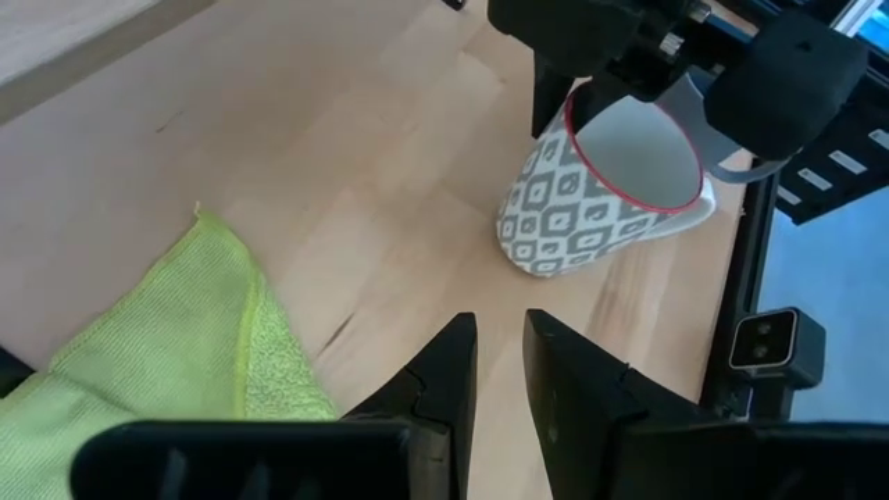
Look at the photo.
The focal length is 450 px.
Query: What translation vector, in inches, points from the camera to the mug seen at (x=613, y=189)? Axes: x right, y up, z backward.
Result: (3.1, 1.2, -8.4)
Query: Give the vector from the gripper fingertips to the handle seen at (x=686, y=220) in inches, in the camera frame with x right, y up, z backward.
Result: (4.4, 1.4, -4.7)
